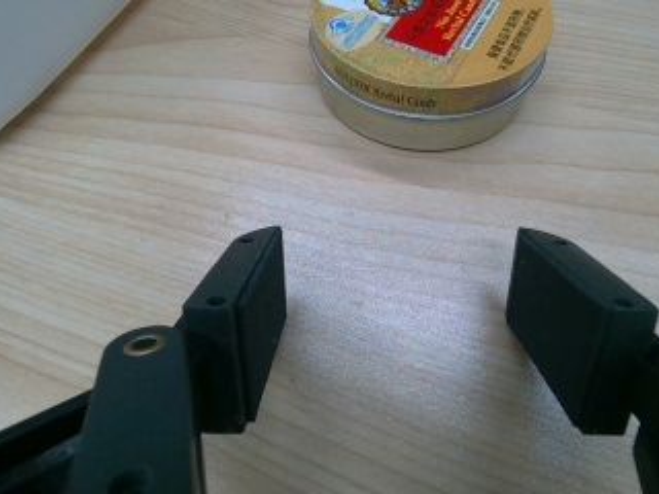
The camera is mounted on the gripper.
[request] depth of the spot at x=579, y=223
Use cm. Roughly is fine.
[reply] Estimated at 12 centimeters.
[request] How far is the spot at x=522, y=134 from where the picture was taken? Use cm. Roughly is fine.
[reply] Roughly 13 centimeters.
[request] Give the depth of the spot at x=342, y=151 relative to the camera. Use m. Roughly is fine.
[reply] 0.13 meters or so.
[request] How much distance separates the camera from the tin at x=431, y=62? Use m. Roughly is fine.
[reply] Roughly 0.11 meters.
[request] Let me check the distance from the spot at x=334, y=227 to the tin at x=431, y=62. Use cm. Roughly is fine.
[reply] Just about 5 centimeters.
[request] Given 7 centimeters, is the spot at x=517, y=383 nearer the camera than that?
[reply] No
